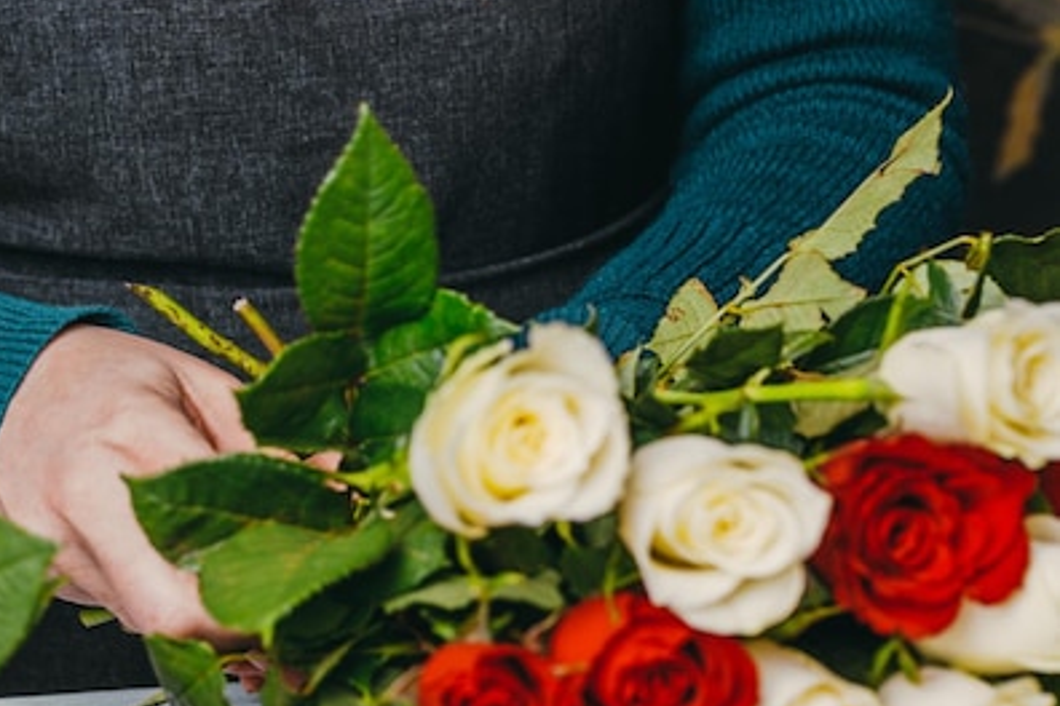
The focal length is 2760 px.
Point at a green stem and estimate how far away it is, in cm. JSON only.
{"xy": [772, 397], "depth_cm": 77.3}
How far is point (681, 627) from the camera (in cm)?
74.1
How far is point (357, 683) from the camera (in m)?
0.802
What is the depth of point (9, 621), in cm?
74.5
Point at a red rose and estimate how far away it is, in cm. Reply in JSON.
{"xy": [922, 530], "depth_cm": 74.6}
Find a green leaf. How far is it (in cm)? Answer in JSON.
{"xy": [368, 239], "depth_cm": 77.3}
